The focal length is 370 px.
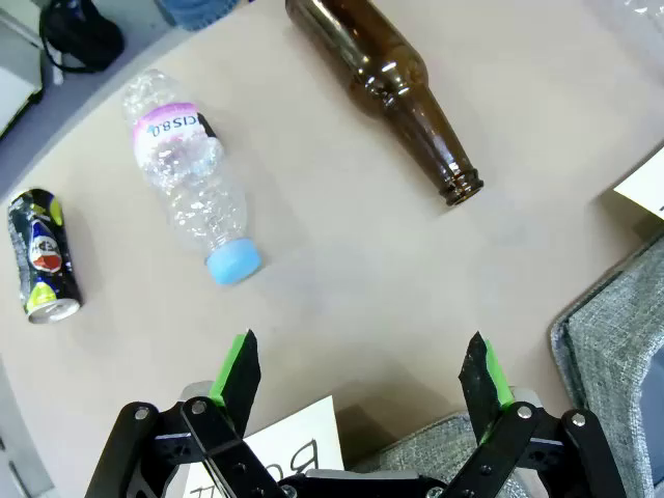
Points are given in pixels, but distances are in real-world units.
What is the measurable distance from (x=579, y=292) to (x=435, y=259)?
0.10 m

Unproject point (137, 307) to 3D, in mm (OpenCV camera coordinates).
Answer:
(-155, 30, 259)

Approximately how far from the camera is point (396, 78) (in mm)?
204

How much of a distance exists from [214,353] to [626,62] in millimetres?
402

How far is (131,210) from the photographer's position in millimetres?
267

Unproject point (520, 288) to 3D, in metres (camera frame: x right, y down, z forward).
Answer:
(0.115, 0.013, 0.219)

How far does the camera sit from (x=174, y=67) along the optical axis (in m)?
0.27

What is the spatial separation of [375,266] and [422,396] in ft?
0.29

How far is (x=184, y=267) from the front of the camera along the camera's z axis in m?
0.26

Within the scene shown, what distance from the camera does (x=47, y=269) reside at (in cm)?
24.2

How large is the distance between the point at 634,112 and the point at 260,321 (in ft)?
1.07

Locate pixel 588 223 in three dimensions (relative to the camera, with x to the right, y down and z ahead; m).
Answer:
(0.168, -0.030, 0.214)

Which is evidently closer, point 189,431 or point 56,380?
point 189,431

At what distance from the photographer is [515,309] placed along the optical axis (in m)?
0.22

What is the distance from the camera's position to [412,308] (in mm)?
228

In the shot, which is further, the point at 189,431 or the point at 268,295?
the point at 268,295

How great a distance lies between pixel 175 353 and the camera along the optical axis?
250 mm

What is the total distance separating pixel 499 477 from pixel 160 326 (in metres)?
0.25

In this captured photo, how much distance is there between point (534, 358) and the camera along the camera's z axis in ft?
0.70
